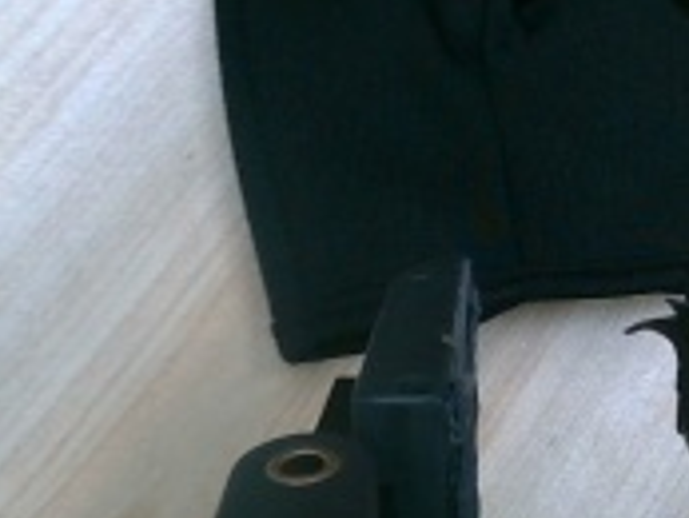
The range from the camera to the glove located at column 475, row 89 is 15.2cm.
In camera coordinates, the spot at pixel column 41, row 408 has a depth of 15.1cm.
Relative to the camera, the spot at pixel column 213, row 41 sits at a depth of 16.8cm.
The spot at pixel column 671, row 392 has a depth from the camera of 15.6cm.
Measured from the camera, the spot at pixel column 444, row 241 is 14.6cm away.
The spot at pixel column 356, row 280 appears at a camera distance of 14.6cm.
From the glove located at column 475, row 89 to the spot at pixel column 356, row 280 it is 3.9cm.
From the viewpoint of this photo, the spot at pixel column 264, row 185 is 15.1cm away.
